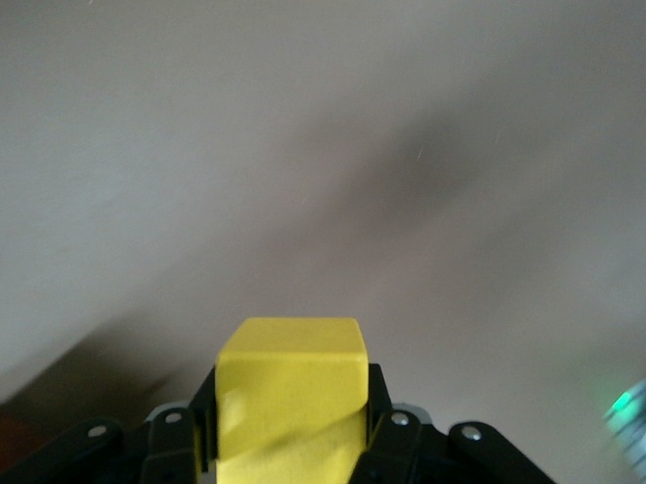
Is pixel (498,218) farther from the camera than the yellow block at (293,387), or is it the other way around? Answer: pixel (498,218)
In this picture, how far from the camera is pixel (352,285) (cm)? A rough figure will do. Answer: 45cm
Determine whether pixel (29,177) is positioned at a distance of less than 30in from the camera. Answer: yep
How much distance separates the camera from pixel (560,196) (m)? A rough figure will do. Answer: 0.45m
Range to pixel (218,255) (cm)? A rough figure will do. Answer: 42cm
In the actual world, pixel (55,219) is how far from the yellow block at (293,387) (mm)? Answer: 370mm
